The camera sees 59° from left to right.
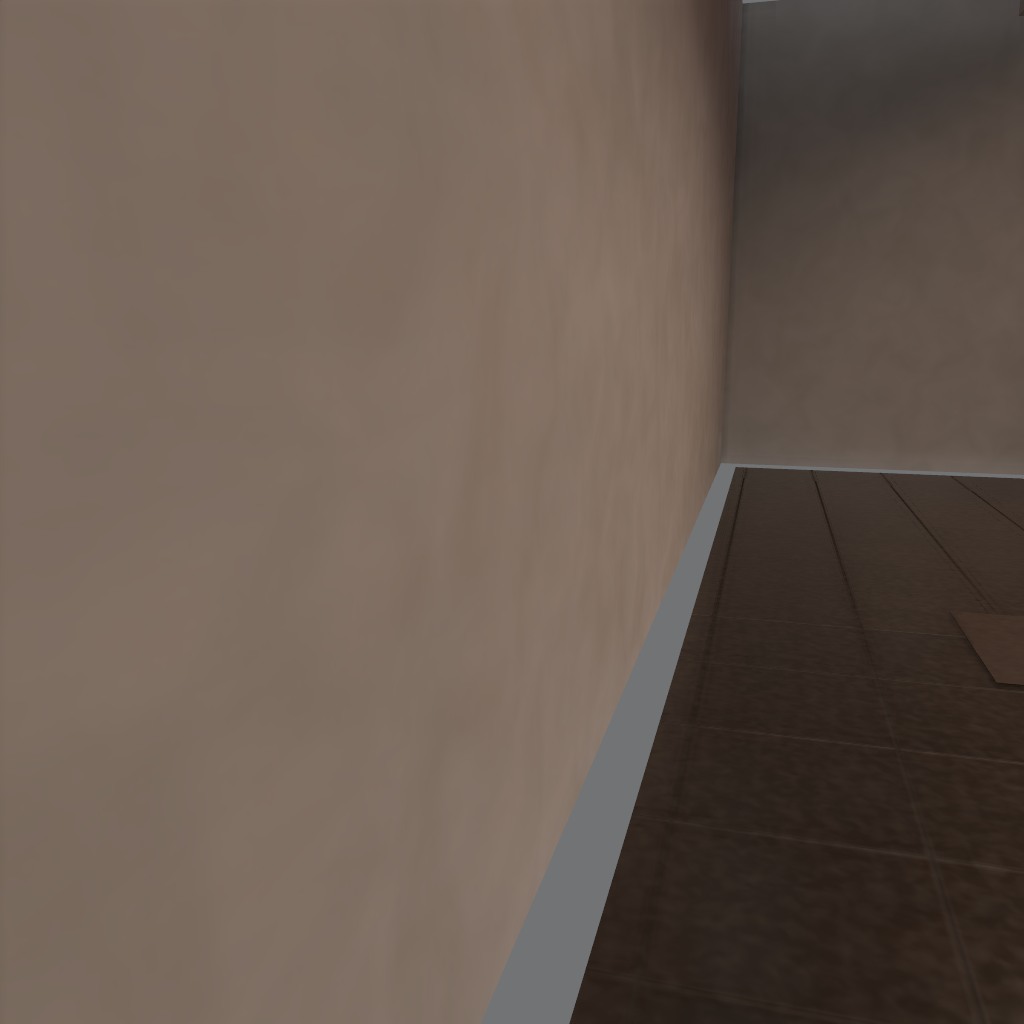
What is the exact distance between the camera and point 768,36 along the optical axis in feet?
26.99

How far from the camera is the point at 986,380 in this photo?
8.24m

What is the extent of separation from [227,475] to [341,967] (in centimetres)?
60.8

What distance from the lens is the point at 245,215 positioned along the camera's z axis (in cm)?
75.7

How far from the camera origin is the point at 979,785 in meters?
2.46

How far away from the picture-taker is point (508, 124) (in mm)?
1463

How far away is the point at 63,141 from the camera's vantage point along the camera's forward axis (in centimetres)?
56.2

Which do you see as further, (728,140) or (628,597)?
(728,140)

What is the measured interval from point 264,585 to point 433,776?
0.57m

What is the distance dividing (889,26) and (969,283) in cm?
235.1

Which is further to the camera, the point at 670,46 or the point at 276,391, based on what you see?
the point at 670,46

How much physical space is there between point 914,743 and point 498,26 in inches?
90.90

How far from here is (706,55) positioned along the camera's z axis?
4.91 metres

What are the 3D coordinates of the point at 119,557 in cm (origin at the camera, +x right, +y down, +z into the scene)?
(-27.3, 3.2, 63.1)

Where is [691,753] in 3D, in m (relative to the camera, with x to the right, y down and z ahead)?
(0.523, 0.704, 2.645)

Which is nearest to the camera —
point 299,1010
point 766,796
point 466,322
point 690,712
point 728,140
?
point 299,1010

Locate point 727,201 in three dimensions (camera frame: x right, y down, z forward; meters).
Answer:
(1.806, -2.603, 7.609)

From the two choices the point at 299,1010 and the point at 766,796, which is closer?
the point at 299,1010

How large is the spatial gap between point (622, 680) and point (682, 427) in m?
2.00

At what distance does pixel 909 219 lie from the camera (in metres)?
8.18

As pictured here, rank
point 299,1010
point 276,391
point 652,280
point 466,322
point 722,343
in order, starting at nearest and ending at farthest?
point 276,391
point 299,1010
point 466,322
point 652,280
point 722,343

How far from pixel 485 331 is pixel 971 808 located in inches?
73.23

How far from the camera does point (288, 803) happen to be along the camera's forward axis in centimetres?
88.3
